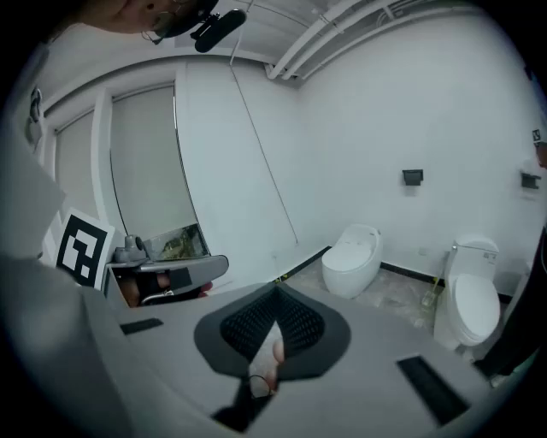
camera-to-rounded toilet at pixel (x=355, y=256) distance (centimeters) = 99
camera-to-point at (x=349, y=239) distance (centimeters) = 121
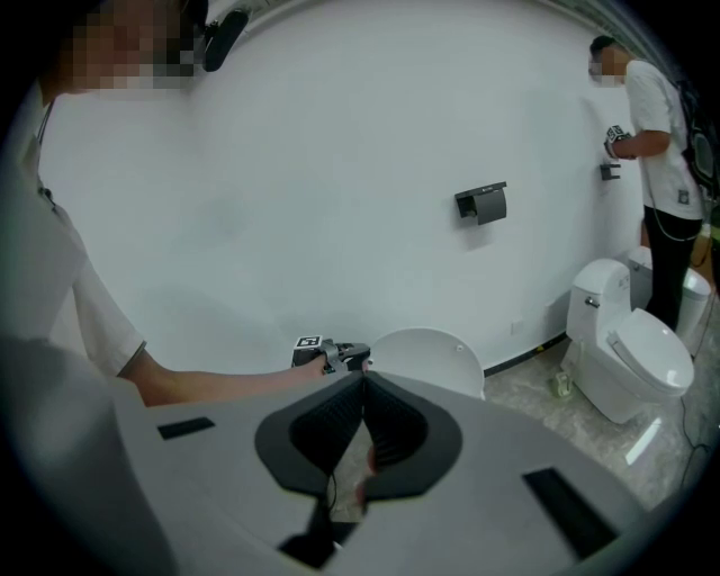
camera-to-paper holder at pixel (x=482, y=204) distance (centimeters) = 48
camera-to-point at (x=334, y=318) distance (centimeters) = 83
